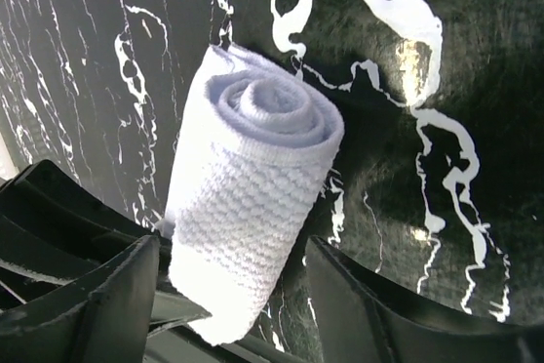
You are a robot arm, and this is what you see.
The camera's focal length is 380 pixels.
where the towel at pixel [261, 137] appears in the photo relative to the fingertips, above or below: above
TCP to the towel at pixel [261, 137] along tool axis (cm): 1.7
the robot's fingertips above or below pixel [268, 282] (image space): above
